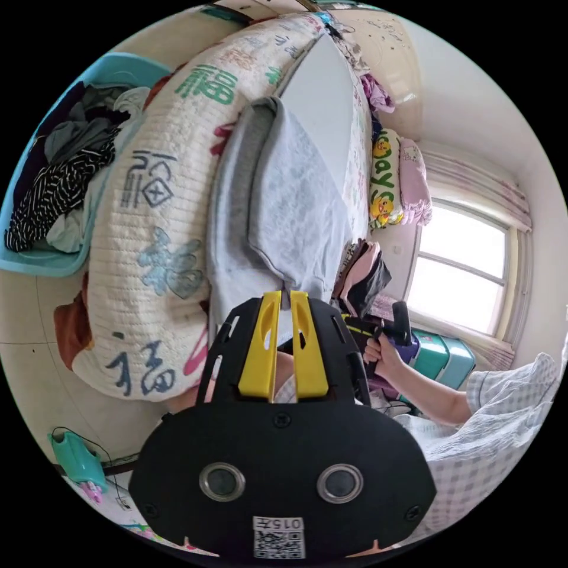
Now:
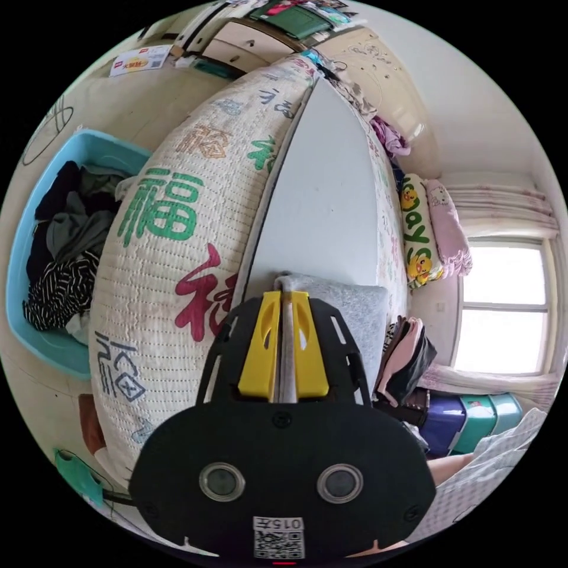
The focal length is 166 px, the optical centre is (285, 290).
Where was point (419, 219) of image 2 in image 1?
[387, 167]
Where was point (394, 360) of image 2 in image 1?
[354, 273]
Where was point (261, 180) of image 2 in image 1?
[271, 90]
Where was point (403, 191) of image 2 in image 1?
[378, 142]
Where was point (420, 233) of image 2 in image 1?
[386, 178]
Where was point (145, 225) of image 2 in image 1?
[200, 90]
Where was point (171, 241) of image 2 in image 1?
[217, 102]
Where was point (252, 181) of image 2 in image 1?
[266, 89]
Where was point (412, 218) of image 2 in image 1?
[381, 164]
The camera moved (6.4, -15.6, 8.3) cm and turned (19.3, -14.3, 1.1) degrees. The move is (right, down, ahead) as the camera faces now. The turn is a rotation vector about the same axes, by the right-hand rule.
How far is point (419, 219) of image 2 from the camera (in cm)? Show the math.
Match in image 1: (387, 167)
Lens distortion: too large to triangulate
Estimated depth: about 100.2 cm
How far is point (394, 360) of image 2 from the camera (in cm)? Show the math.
Match in image 1: (354, 273)
Lens distortion: too large to triangulate
Estimated depth: about 62.7 cm
